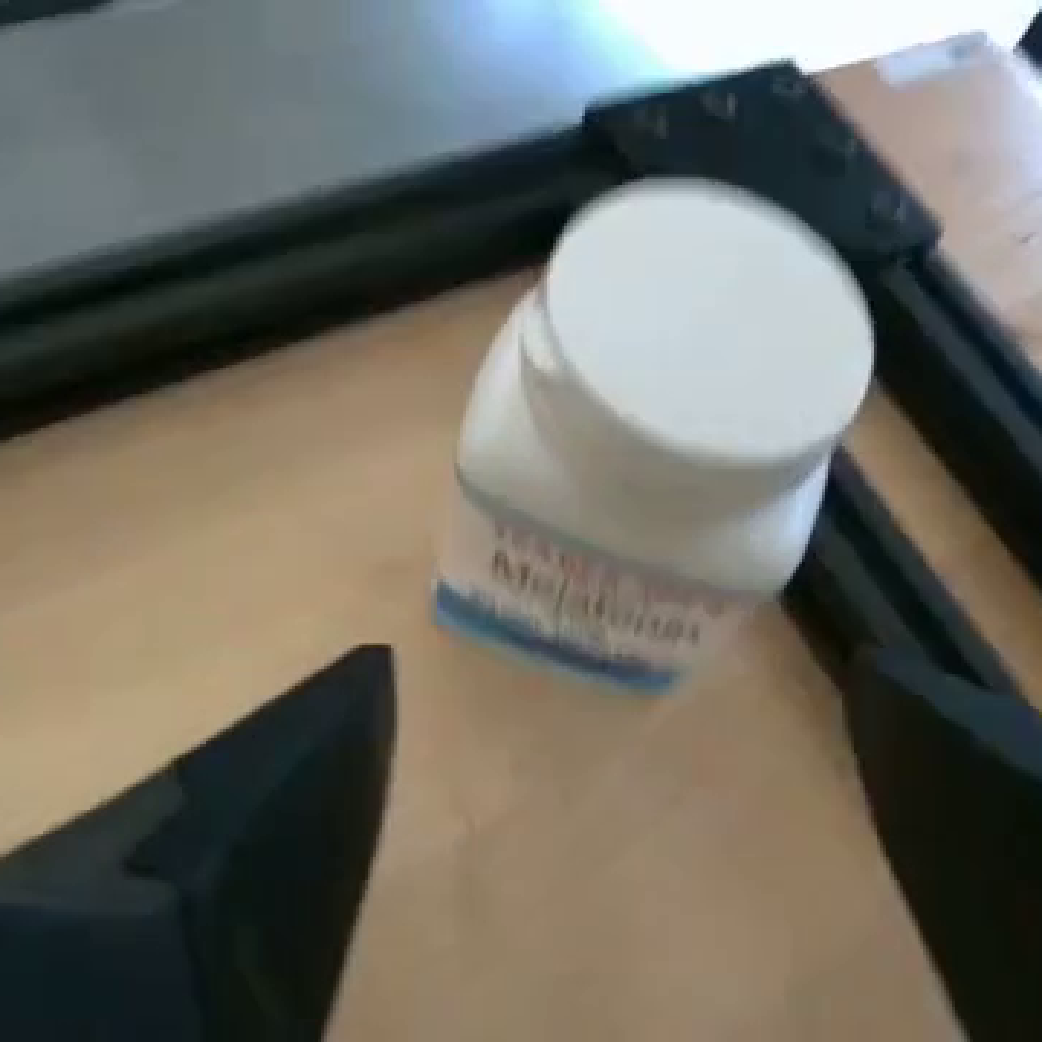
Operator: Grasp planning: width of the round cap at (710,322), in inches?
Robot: 1.5 inches
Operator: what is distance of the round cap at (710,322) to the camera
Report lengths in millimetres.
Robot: 107 millimetres
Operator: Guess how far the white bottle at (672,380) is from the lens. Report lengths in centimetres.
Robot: 10.2 centimetres
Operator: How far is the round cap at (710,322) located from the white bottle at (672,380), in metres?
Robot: 0.010 metres
